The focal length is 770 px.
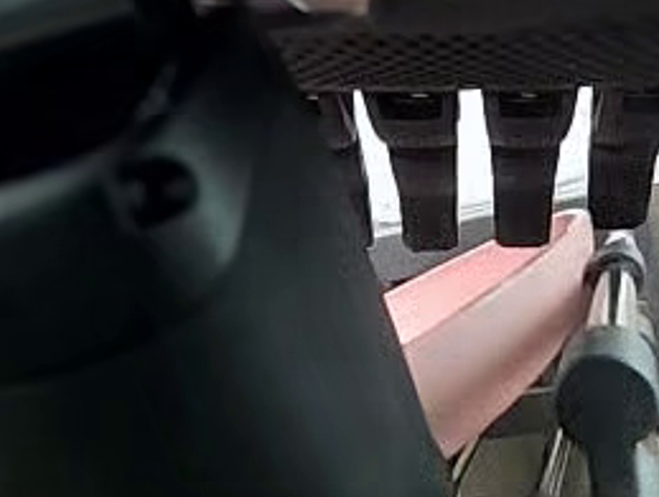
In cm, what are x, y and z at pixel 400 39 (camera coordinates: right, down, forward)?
(0.7, -1.9, 7.1)

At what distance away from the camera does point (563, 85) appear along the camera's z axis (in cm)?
8.4

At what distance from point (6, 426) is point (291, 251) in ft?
0.07

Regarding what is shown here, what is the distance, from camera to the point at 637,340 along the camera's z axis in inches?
4.90

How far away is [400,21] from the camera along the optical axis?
64 mm

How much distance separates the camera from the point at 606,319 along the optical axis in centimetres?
14.2

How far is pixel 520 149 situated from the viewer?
0.453 feet

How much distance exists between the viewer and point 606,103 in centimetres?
12.3

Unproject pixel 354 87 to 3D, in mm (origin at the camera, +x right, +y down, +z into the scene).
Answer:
(3, -17, 83)

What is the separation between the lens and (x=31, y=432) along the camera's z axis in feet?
0.17

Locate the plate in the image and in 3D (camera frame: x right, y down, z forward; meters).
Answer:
(487, 319), at (0.030, 0.014, 0.143)

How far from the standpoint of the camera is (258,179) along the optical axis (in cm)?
5.5

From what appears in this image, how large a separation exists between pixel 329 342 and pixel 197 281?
0.45 inches

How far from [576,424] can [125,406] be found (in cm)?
8.7
